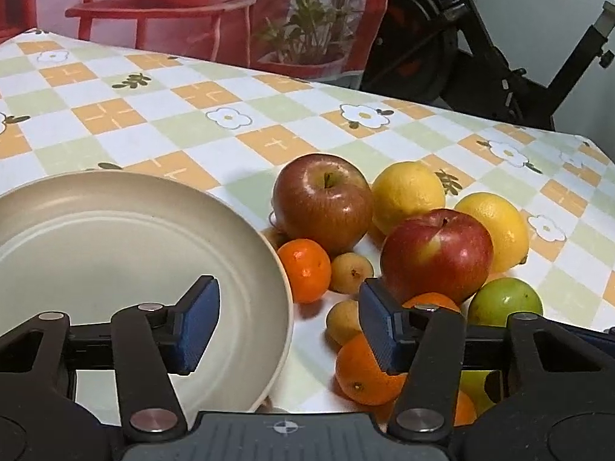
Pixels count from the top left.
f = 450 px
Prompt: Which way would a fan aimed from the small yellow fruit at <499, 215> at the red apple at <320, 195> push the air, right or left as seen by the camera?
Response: left

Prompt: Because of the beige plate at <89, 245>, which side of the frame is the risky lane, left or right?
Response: left

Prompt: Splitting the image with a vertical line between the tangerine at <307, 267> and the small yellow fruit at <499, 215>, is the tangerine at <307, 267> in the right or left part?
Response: left

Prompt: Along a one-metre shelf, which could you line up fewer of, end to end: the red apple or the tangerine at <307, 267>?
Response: the red apple

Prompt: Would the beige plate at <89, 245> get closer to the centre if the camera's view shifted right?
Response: no

